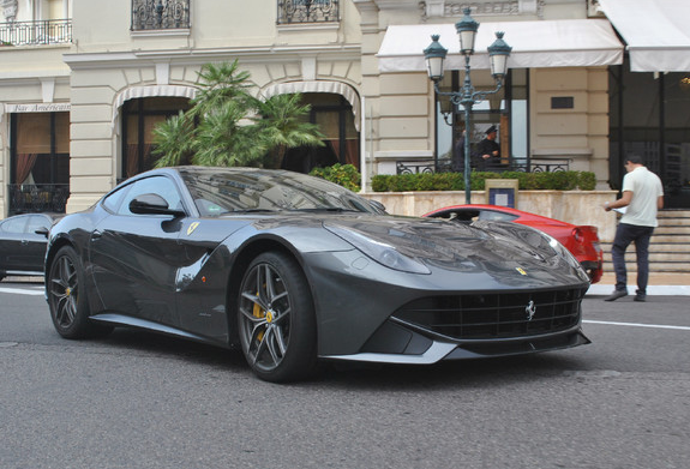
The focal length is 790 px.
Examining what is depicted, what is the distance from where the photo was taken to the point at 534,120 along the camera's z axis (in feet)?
57.9

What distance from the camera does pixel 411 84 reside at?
58.1 feet

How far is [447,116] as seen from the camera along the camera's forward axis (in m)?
17.9

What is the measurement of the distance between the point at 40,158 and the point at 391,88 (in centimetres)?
1164

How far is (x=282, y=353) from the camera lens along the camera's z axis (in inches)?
155

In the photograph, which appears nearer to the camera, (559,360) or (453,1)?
(559,360)

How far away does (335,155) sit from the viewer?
2057 cm

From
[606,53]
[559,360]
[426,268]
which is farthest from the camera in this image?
[606,53]

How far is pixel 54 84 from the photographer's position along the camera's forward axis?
22.7 metres

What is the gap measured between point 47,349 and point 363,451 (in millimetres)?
3302

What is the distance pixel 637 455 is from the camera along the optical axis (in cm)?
275

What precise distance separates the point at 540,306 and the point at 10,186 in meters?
21.8

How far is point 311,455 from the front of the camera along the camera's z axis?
283 cm

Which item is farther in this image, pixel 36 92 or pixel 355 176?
pixel 36 92

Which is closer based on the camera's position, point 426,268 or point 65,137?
point 426,268

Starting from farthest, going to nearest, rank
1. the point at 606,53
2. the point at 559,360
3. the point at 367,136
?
1. the point at 367,136
2. the point at 606,53
3. the point at 559,360

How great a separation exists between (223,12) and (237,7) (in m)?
0.38

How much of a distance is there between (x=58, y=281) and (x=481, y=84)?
13.6 metres

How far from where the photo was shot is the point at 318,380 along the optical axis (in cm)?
404

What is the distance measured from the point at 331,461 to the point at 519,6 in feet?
52.7

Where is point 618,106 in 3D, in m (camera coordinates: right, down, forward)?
(7.20, -3.38, 20.99)

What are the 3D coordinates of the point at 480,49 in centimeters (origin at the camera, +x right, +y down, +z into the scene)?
(270, -368, 1586)

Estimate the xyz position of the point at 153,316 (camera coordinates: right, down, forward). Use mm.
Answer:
(-1190, 506, 4899)
